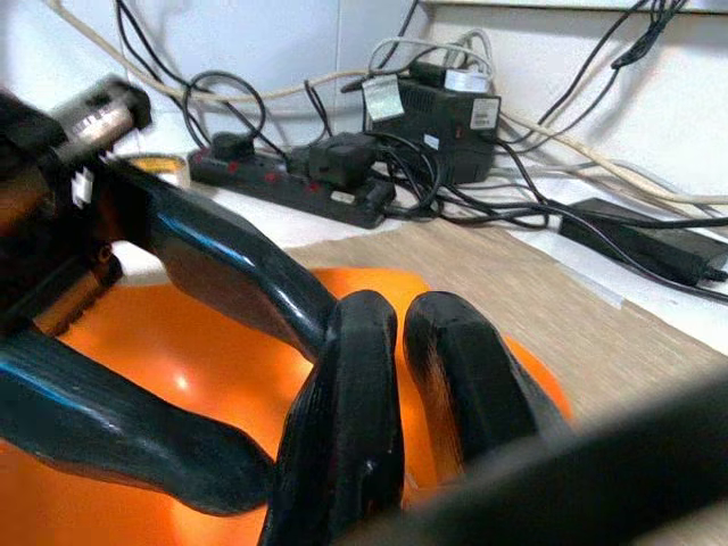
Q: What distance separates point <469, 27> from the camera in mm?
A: Looks like 630 millimeters.
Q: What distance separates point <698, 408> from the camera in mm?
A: Looks like 56 millimeters.
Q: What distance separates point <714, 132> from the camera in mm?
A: Looks like 391 millimeters.
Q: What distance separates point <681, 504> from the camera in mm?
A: Looks like 46 millimeters.
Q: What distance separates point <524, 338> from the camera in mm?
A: Looks like 307 millimeters.
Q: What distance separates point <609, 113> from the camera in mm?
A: Looks like 468 millimeters.
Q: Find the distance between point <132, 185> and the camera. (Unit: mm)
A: I'd estimate 127 millimeters.
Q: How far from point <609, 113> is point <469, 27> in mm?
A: Roughly 260 millimeters.
